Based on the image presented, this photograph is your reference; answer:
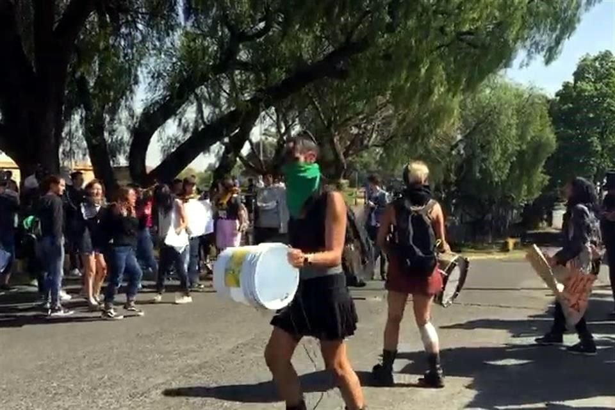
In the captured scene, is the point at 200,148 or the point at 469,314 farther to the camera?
the point at 200,148

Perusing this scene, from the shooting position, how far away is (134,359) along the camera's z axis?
26.8 feet

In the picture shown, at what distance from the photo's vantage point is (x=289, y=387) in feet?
17.5

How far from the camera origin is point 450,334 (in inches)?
373

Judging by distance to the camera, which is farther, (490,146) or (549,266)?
(490,146)

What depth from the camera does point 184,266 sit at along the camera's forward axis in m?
11.8

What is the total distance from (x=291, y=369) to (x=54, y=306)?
590cm

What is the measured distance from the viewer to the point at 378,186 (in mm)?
15164

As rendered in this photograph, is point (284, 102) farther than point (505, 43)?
Yes

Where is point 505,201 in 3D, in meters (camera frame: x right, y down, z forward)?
(8.37, -0.15, 39.69)

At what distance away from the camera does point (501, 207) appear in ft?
133

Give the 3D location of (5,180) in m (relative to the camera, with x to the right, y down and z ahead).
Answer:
(-3.93, -0.32, 12.23)

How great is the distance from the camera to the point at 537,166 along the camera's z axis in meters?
38.8

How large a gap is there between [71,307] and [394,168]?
22.6m

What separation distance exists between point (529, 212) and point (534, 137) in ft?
19.5

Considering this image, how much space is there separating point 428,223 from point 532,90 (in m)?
34.7

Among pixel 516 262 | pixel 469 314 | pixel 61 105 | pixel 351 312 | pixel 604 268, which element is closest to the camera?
pixel 351 312

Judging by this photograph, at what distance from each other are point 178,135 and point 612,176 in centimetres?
1433

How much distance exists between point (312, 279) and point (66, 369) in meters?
3.32

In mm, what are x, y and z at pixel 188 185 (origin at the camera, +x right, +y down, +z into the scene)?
(-1640, -270, 12977)

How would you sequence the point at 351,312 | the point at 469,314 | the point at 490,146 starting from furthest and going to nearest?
the point at 490,146 → the point at 469,314 → the point at 351,312

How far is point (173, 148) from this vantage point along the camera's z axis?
21.1 metres

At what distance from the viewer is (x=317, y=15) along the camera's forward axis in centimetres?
1642
